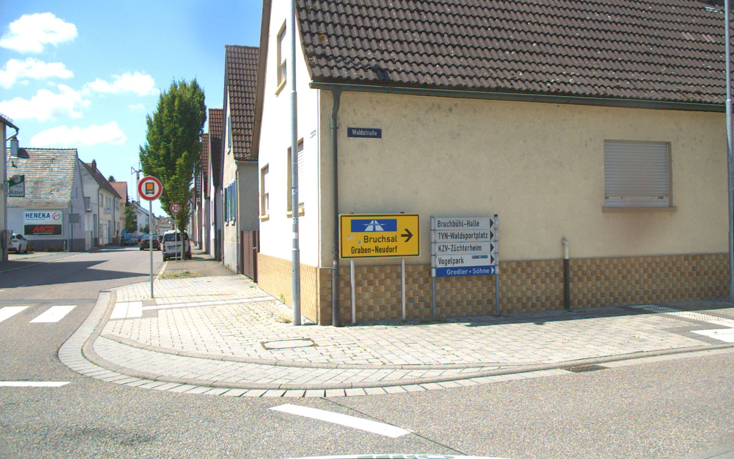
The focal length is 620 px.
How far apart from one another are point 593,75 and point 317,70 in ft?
18.4

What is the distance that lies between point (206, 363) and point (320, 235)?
3.21m

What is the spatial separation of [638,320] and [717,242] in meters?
3.90

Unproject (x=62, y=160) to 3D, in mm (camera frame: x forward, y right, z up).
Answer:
(58814, -29571, 5920)

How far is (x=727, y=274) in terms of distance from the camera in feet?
41.9

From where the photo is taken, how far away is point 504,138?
11.2m

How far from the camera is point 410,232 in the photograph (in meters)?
10.3

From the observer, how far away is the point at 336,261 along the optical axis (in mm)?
10048

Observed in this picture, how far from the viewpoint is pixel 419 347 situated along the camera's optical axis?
833 centimetres

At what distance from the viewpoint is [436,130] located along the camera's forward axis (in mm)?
10565

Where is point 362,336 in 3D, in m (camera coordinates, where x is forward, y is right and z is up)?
(9.42, -0.15, -1.61)

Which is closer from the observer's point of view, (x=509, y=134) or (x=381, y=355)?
(x=381, y=355)

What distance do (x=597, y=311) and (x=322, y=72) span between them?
629 centimetres

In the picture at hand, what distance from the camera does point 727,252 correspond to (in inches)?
502

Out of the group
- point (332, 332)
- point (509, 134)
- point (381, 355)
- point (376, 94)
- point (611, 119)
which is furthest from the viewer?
point (611, 119)

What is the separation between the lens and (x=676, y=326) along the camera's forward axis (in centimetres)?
958

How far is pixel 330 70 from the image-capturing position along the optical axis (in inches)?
393

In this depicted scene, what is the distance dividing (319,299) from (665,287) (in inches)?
277

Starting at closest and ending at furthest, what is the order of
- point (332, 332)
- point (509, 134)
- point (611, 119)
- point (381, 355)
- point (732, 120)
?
1. point (381, 355)
2. point (332, 332)
3. point (509, 134)
4. point (611, 119)
5. point (732, 120)

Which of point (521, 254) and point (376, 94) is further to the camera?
point (521, 254)

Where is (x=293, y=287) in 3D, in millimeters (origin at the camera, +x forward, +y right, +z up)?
(12405, -1590, -1176)

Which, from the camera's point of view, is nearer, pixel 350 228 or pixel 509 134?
pixel 350 228

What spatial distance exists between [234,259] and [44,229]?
125 ft
